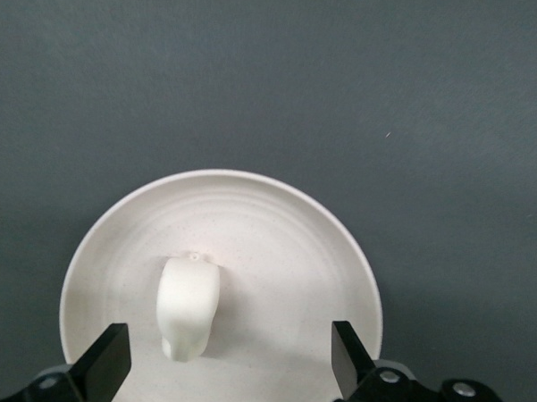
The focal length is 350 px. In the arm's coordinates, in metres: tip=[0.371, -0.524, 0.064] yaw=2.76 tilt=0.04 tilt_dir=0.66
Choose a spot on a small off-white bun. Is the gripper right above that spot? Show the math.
Small off-white bun: at (189, 305)
Where the gripper would land: (240, 294)
Offset right in the picture ≈ -0.028 m
Offset up in the picture ≈ 0.003 m
Picture right, in the arm's axes = (cos(yaw), sin(yaw)) = (cos(2.76), sin(2.76)) = (-0.928, 0.372)
Picture up, in the arm's axes = (-sin(yaw), cos(yaw)) = (-0.372, -0.928)
Move = offset right × picture right + offset up × picture up = -0.028 × (-0.928, 0.372) + 0.003 × (-0.372, -0.928) = (0.025, -0.013) m
Target = tip + move = (0.371, -0.524) + (0.025, -0.013) = (0.396, -0.537) m
Length of the move = √(0.025² + (-0.013)²) = 0.028 m
Lined up (within 0.02 m)? 0.028 ≥ 0.02, so no
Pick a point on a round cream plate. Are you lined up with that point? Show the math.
Round cream plate: at (287, 255)
Where the gripper would land: (240, 294)
Offset right in the picture ≈ 0.031 m
Offset up in the picture ≈ 0.027 m
Picture right, in the arm's axes = (cos(yaw), sin(yaw)) = (cos(2.76), sin(2.76)) = (-0.928, 0.372)
Picture up, in the arm's axes = (-sin(yaw), cos(yaw)) = (-0.372, -0.928)
Move = offset right × picture right + offset up × picture up = 0.031 × (-0.928, 0.372) + 0.027 × (-0.372, -0.928) = (-0.039, -0.014) m
Target = tip + move = (0.371, -0.524) + (-0.039, -0.014) = (0.332, -0.538) m
Length of the move = √((-0.039)² + (-0.014)²) = 0.041 m
Lined up (within 0.02 m)? 0.041 ≥ 0.02, so no
